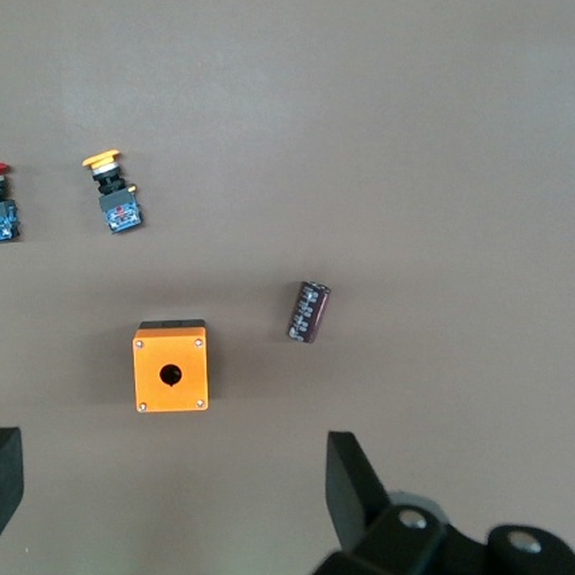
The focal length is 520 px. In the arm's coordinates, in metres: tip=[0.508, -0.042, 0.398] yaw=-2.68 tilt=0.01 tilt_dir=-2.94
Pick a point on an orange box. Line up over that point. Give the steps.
Orange box: at (170, 347)
Spot straight below the gripper: (195, 266)
Offset right in the image ≈ -0.025 m
Offset up in the image ≈ -0.072 m
Image right, in the arm's axes = (cos(yaw), sin(yaw)) = (cos(-2.68), sin(-2.68)) = (-0.895, -0.445)
Image up, in the arm's axes = (-sin(yaw), cos(yaw)) = (0.445, -0.895)
Move = offset right × image right + offset up × image up = -0.025 × (-0.895, -0.445) + (-0.072) × (0.445, -0.895) = (-0.010, 0.076) m
Target = tip + move = (0.508, -0.042) + (-0.010, 0.076) = (0.498, 0.034) m
Distance to move = √((-0.010)² + 0.076²) = 0.077 m
Lined up before the move (within 0.02 m)? 0.077 ≥ 0.02, so no
